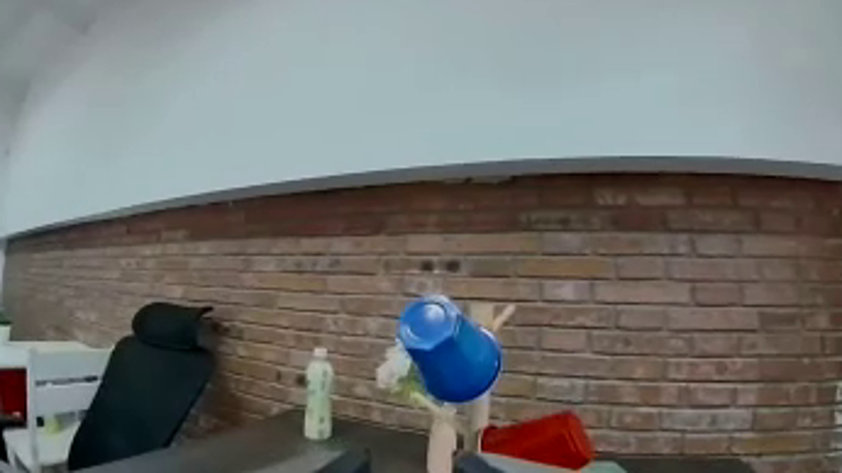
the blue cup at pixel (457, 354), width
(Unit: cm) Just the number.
5.4
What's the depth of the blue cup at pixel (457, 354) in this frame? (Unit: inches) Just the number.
10.4
